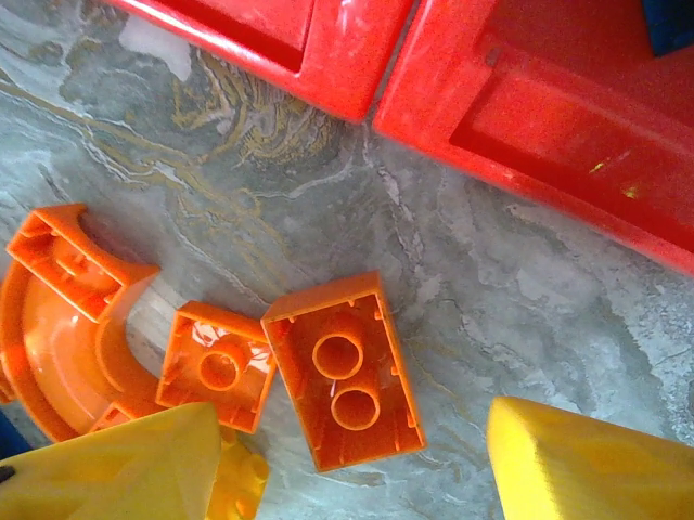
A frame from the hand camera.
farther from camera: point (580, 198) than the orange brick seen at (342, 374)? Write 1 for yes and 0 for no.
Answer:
0
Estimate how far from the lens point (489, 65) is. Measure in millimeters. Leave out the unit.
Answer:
70
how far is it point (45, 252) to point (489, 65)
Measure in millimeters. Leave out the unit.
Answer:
122
